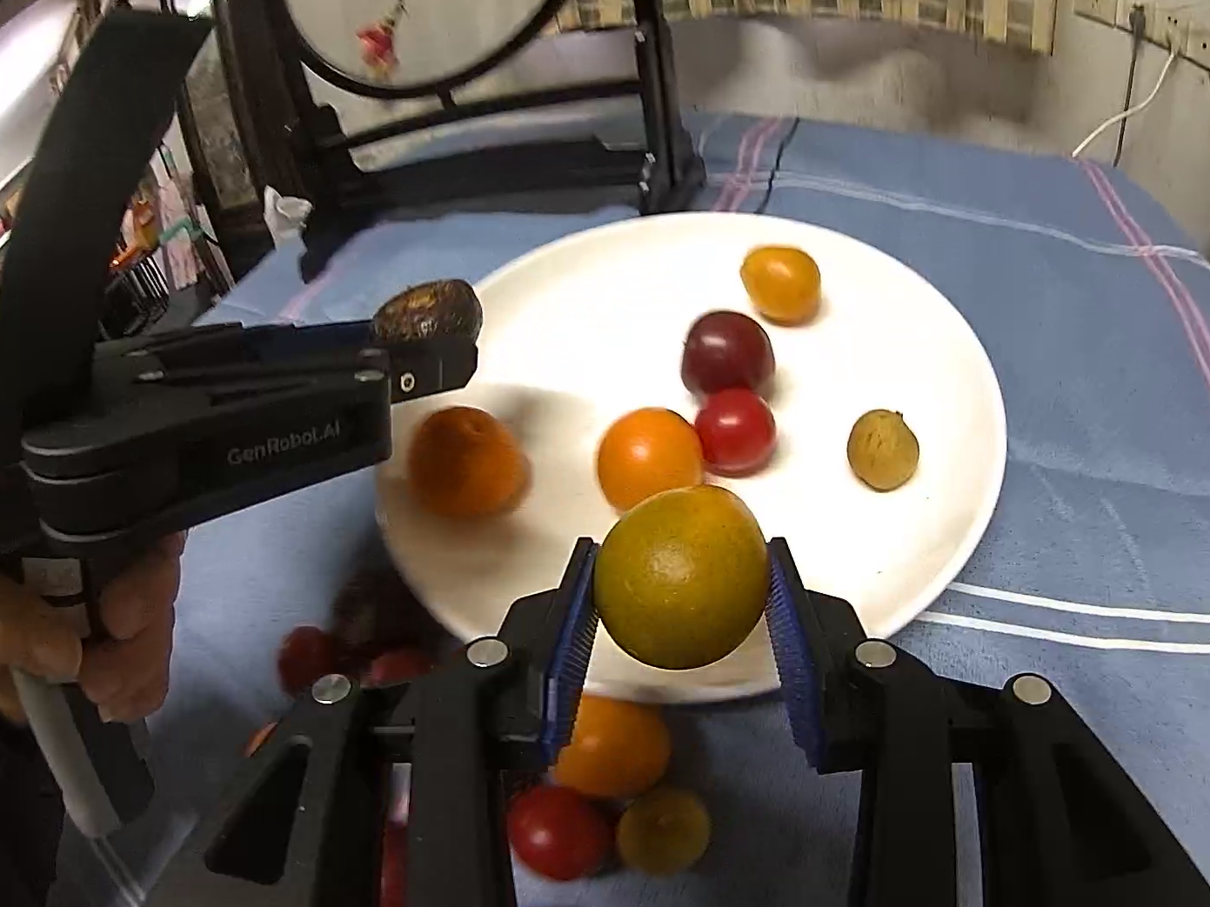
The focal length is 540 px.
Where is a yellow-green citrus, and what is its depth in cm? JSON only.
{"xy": [681, 578], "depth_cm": 9.7}
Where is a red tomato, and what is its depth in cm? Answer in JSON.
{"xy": [557, 830], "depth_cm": 10.5}
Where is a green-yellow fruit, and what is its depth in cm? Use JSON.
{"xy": [664, 828], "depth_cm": 10.8}
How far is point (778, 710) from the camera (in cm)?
14.6
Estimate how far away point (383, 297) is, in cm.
34.0
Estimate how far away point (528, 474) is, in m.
0.214
